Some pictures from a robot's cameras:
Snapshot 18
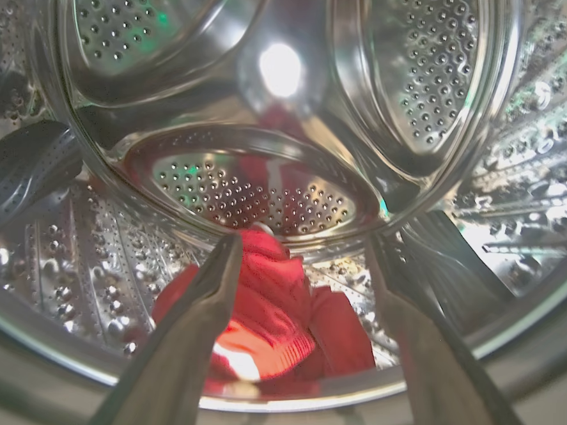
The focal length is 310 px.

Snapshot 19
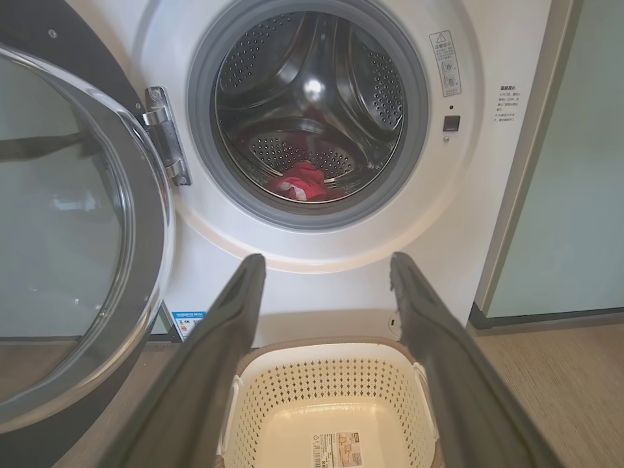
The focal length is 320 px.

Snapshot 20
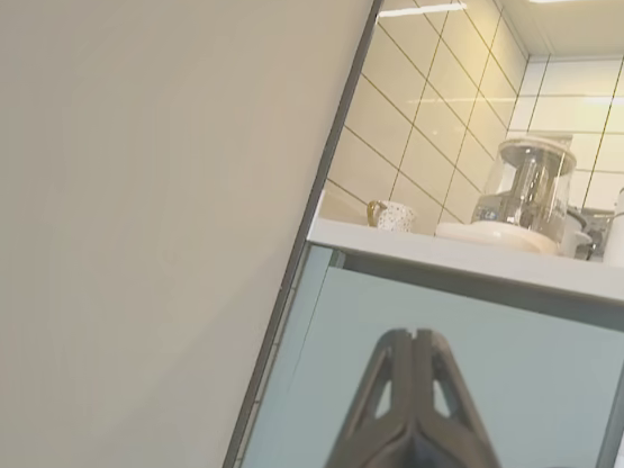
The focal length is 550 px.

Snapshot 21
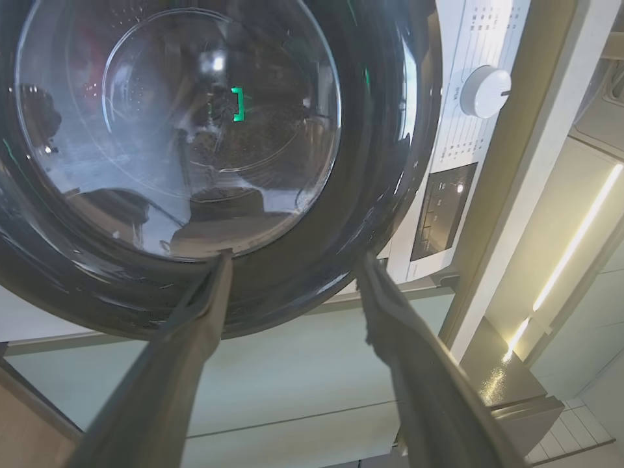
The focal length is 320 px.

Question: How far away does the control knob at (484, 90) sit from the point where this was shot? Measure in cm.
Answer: 35.7 cm

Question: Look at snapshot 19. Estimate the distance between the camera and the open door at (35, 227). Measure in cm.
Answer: 54.3 cm

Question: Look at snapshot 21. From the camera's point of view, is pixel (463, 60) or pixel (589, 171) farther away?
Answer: pixel (589, 171)

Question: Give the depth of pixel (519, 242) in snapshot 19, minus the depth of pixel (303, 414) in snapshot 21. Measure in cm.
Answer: -25.8 cm

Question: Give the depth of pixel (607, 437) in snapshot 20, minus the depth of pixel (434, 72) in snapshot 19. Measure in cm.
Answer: 15.2 cm

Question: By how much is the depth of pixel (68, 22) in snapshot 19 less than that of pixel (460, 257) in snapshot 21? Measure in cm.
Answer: 27.9 cm

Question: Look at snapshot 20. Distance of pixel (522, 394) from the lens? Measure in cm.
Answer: 62.4 cm

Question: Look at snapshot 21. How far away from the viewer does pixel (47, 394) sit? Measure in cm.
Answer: 56.6 cm

